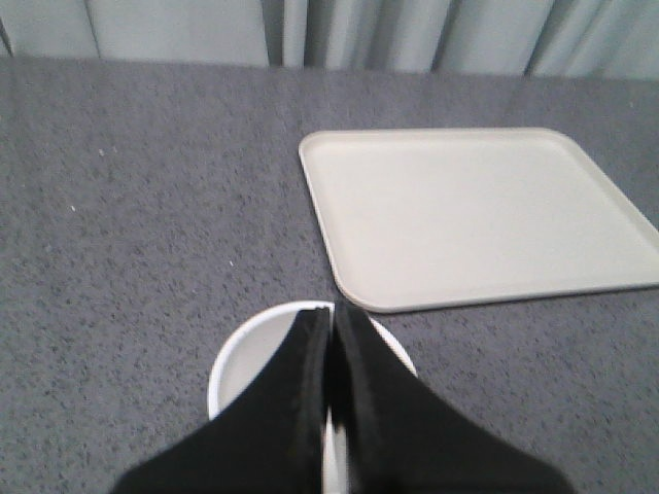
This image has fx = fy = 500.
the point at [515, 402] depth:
325 mm
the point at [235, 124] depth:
503 mm
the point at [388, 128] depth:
538 mm
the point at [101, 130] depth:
465 mm
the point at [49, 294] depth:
333 mm
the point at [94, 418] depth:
282 mm
